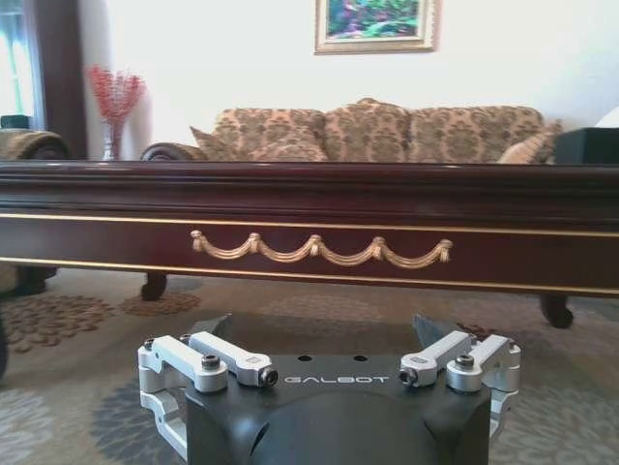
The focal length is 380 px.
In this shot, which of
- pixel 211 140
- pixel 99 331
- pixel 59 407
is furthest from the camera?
pixel 211 140

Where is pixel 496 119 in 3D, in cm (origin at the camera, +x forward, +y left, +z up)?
(220.4, -112.3, 67.6)

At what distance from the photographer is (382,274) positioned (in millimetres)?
658

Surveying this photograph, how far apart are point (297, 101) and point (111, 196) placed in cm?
218.7

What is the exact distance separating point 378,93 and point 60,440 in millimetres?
2522

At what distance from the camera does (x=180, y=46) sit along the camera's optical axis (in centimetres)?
276.7

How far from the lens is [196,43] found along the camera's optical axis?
2.75 metres

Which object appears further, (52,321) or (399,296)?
(399,296)

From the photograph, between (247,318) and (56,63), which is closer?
(247,318)

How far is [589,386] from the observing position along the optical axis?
35.86 inches

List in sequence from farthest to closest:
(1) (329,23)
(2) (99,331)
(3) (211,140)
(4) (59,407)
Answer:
1. (1) (329,23)
2. (3) (211,140)
3. (2) (99,331)
4. (4) (59,407)

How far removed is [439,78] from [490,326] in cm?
185.8

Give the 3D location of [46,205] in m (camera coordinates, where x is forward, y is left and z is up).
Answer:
(0.738, 0.507, 0.057)

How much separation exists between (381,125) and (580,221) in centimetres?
186.6

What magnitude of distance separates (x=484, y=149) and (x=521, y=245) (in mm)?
1805

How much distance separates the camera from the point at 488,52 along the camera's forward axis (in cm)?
245.2

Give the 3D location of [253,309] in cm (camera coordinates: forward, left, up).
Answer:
(143.6, 19.3, -28.2)

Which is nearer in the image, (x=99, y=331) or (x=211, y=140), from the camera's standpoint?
(x=99, y=331)

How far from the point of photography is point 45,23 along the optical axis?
2558 mm

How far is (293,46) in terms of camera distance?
2.64 m

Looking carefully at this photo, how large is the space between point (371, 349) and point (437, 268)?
21.37 inches

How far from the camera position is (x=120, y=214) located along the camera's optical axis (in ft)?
2.35

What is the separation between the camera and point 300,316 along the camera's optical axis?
137.3 centimetres
